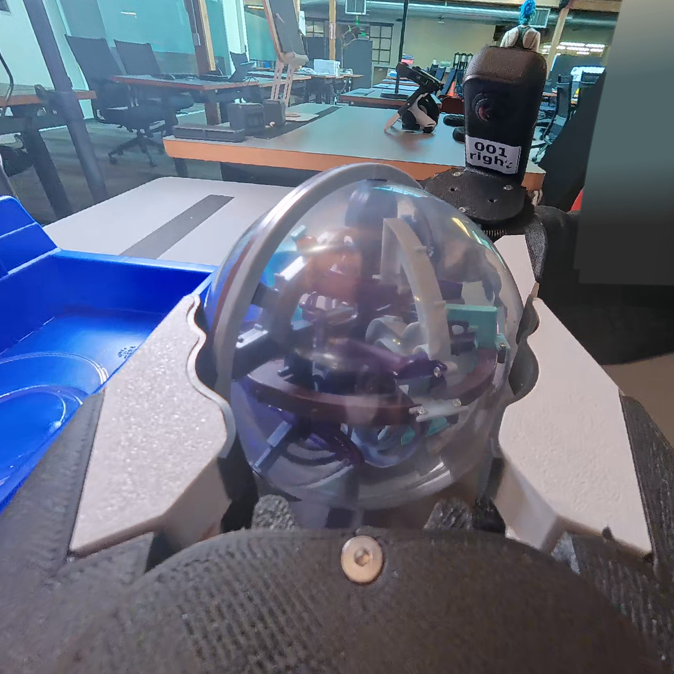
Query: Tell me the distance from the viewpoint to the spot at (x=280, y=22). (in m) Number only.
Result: 0.915
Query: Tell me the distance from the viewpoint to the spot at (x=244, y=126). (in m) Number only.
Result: 0.762
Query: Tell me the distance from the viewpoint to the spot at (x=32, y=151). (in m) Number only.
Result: 1.907
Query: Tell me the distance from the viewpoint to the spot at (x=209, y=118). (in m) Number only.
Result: 3.143
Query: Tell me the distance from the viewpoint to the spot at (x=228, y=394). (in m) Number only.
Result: 0.117
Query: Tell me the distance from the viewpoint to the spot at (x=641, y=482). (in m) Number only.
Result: 0.061
